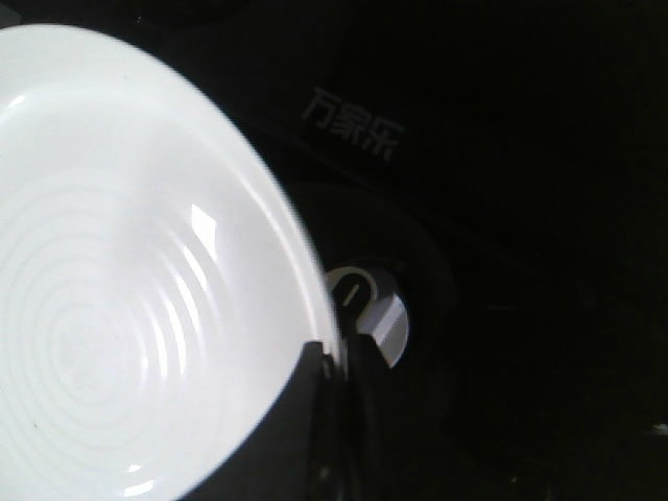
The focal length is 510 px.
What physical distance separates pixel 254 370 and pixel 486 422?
0.095m

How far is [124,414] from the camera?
0.442 feet

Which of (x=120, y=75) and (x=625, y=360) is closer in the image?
(x=120, y=75)

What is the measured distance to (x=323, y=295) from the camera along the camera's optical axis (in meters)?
0.120

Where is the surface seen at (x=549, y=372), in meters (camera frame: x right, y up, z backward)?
(0.074, -0.045, -0.175)

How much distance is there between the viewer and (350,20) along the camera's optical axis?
0.213m

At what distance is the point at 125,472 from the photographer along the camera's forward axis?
13.8cm

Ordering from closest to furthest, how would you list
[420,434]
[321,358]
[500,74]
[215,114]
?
1. [420,434]
2. [321,358]
3. [215,114]
4. [500,74]

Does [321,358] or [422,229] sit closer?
[321,358]

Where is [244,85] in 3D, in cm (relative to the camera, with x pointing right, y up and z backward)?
(-3.8, 6.8, -22.9)

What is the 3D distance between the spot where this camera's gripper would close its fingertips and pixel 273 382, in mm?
20

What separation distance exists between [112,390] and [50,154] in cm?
6.4

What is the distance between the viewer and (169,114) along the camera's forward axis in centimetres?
12.5

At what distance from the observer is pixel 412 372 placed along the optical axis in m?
0.191

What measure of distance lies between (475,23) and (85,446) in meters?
0.190

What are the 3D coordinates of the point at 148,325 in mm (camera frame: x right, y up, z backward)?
(-46, -22, -131)

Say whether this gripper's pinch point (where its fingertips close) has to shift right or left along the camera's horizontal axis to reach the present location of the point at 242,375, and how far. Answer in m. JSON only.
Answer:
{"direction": "left", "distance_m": 0.025}

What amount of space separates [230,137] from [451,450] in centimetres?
8.3

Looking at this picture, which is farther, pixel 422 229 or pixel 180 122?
pixel 422 229

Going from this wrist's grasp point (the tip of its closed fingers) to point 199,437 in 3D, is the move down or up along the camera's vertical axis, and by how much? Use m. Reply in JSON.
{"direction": "down", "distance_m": 0.020}

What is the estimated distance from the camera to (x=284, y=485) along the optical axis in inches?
2.50

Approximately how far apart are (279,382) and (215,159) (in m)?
0.056

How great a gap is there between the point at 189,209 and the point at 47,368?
0.202ft

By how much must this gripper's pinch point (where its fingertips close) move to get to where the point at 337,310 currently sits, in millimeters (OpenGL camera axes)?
(-1, 9, -48)

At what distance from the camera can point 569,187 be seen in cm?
17.8

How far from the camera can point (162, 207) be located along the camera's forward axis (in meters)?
0.129

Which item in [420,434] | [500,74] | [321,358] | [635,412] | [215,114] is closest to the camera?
[420,434]
